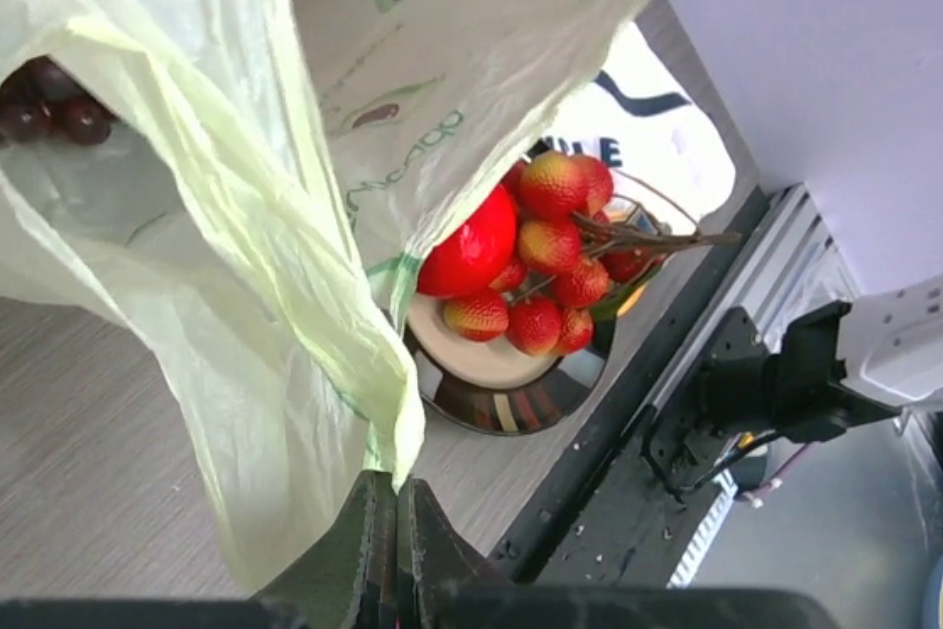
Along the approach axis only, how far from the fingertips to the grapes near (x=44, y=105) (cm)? 21.1 centimeters.
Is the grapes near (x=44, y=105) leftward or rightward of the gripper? Left.
